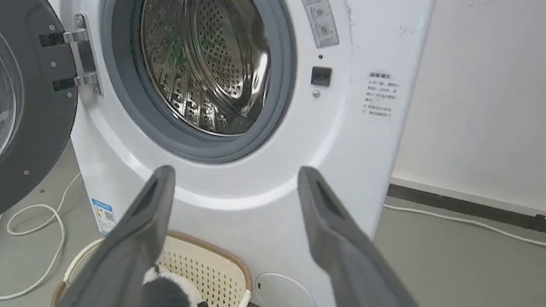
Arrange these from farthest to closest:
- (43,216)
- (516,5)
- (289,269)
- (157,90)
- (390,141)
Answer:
1. (43,216)
2. (516,5)
3. (157,90)
4. (289,269)
5. (390,141)

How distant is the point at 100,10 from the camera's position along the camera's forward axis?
0.461 metres

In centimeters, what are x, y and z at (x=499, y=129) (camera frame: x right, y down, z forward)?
(53.5, -5.8, 80.3)

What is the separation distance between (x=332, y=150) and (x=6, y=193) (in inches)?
20.61

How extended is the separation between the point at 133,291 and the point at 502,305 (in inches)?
32.62

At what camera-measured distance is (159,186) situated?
0.097 m

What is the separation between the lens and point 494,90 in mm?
774

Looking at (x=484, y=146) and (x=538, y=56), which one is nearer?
(x=538, y=56)

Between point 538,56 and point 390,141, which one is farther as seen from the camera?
point 538,56

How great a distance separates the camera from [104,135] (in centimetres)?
56.0

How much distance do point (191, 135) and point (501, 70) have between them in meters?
0.701

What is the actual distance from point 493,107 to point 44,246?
115.8cm

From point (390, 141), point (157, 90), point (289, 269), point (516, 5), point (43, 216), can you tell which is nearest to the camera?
point (390, 141)

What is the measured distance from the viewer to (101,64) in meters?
0.506

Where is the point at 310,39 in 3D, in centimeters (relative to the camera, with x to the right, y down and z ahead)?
(4.1, -13.1, 36.5)

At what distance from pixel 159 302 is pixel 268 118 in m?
0.346

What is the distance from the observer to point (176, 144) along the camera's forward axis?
52.3 centimetres

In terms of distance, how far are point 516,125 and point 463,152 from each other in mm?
123

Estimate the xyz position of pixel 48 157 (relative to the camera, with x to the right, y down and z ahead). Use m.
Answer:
(-0.393, 0.007, 0.491)

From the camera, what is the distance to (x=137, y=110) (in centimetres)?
52.4

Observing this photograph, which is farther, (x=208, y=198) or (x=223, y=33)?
(x=223, y=33)

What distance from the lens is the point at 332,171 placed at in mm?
404

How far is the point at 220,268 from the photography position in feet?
1.830
